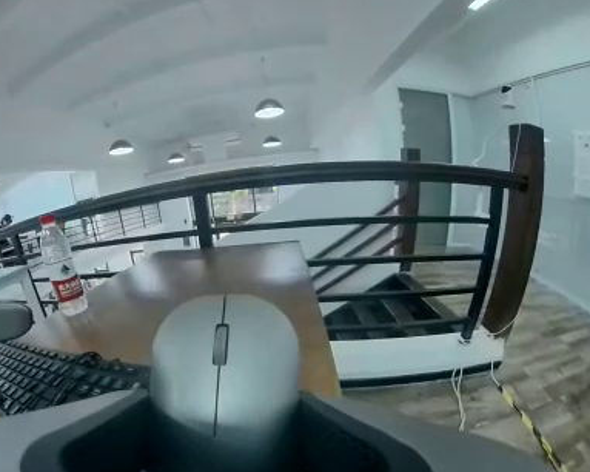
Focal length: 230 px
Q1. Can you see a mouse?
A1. Yes.

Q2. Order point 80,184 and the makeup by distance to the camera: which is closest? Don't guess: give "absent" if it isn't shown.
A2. absent

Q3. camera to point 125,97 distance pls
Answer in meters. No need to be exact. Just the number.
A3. 3.9

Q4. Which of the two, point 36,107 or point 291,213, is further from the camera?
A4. point 36,107

